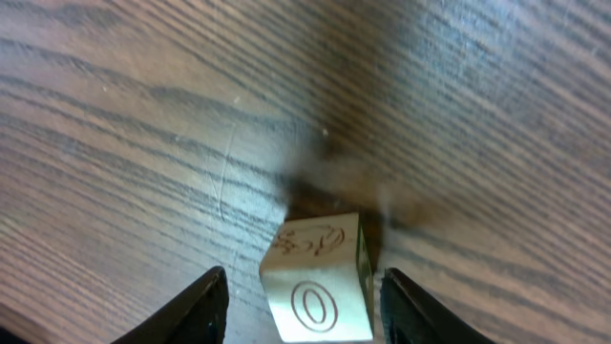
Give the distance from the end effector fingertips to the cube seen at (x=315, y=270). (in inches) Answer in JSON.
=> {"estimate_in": 0.5}
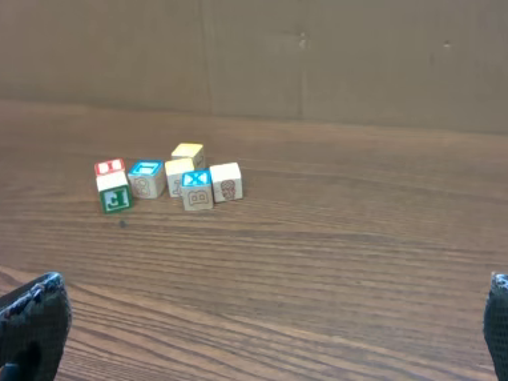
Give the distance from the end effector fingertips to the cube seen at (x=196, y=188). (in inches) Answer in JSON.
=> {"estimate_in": 13.9}
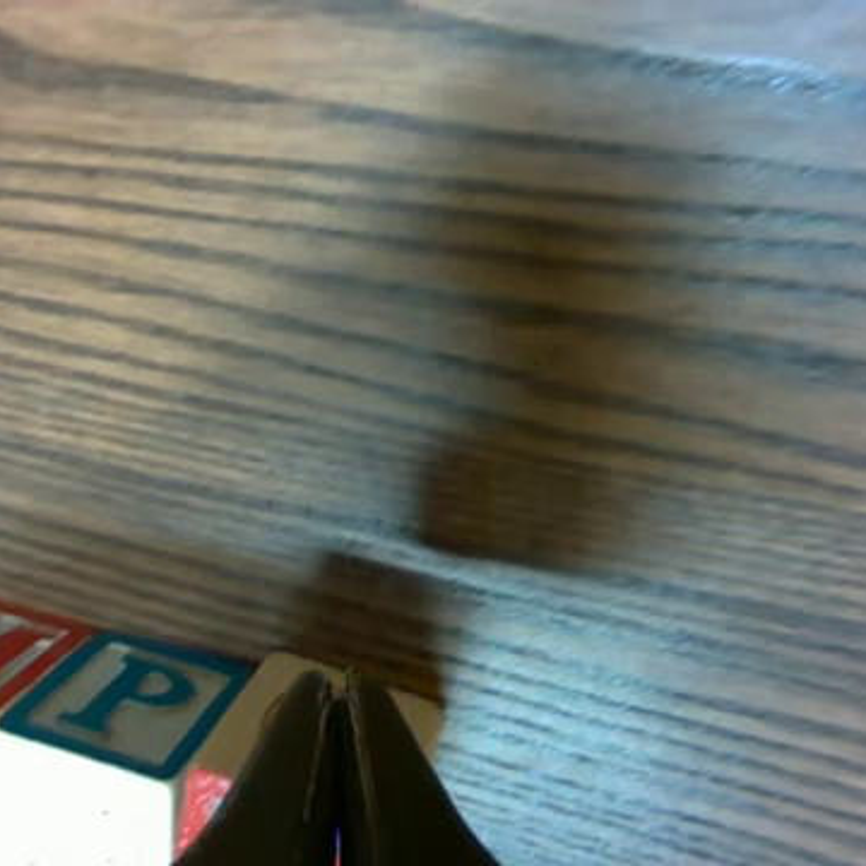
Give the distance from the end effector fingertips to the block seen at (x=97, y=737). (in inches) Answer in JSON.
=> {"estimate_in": 1.5}
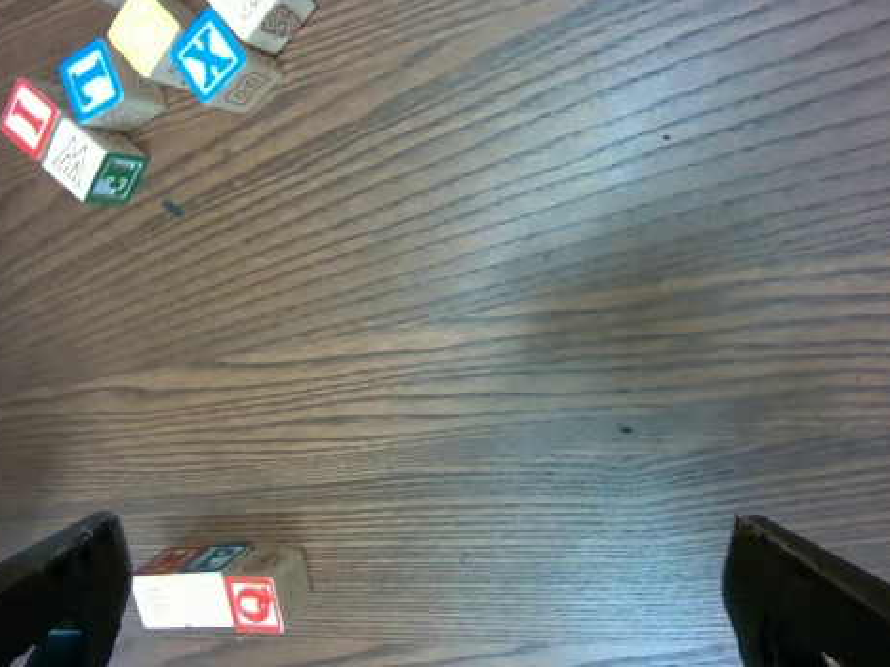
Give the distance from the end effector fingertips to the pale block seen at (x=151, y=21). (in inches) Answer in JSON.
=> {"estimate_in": 10.7}
